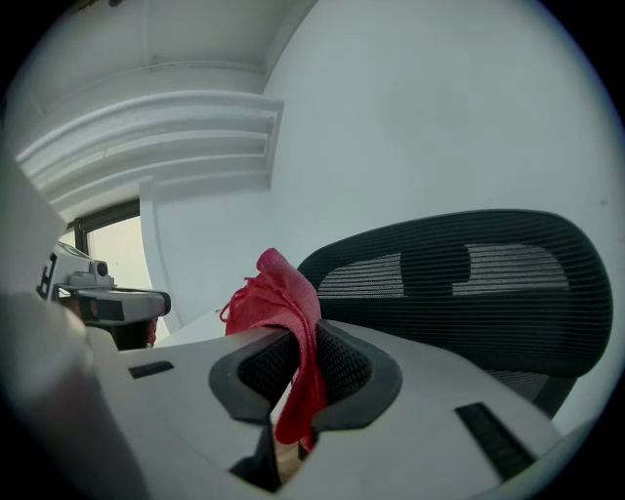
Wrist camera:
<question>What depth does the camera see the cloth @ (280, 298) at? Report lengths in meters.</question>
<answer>Approximately 0.112m.</answer>
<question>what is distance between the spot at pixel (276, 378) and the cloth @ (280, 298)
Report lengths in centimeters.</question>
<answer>Approximately 5.7cm.</answer>
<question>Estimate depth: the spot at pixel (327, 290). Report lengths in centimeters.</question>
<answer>Approximately 16.1cm.</answer>
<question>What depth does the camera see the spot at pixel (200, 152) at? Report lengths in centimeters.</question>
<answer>Approximately 91.0cm.</answer>
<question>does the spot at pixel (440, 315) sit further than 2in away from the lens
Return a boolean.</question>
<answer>True</answer>
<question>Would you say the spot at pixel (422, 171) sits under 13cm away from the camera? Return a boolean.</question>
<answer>False</answer>
